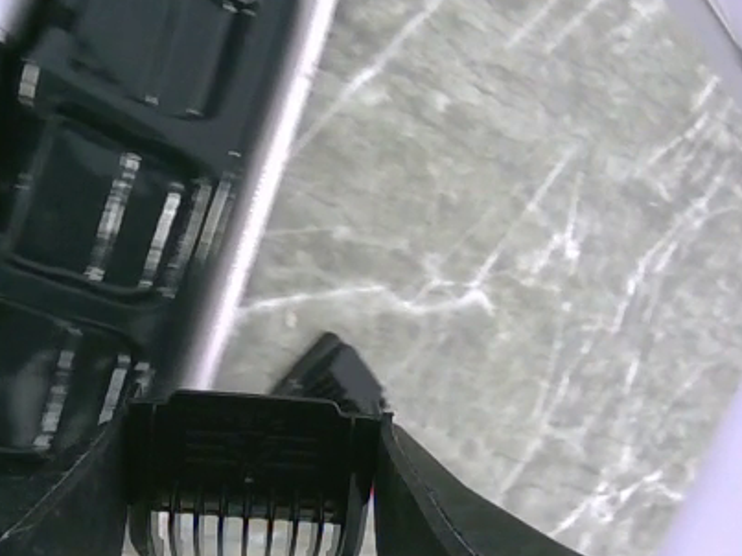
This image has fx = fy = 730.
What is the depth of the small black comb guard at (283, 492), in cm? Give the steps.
Physical size ≈ 4.7 cm
Endpoints: (129, 482), (368, 498)
Size in pixels = √((368 − 129)² + (498 − 482)²) = 240 px
Depth = focal length × physical size / size in pixels = 730 × 4.7 / 240 = 14.3 cm
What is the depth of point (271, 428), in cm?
14.1
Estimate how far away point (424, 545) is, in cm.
9.5
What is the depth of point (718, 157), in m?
0.44
